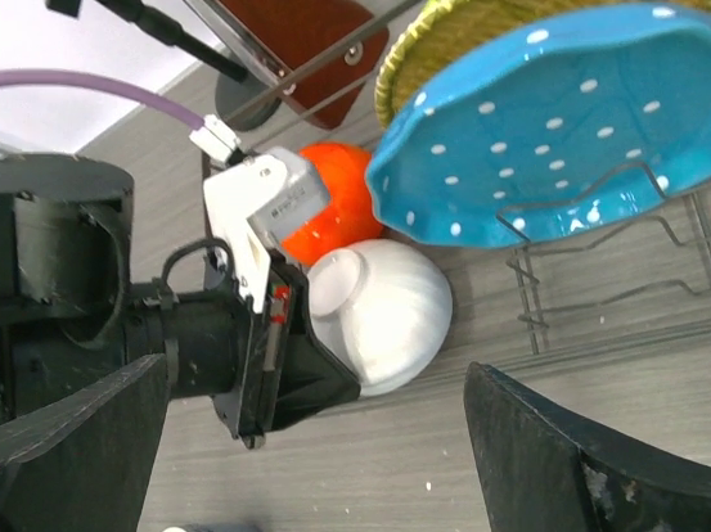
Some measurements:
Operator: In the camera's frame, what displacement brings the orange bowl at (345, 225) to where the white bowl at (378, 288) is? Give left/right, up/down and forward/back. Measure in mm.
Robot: Right: 20 mm, down: 53 mm, back: 67 mm.
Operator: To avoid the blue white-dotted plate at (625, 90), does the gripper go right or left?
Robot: Left.
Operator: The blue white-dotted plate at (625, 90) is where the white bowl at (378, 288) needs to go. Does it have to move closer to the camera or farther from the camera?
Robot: Closer.
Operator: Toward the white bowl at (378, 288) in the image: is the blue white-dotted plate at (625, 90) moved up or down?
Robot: Down.
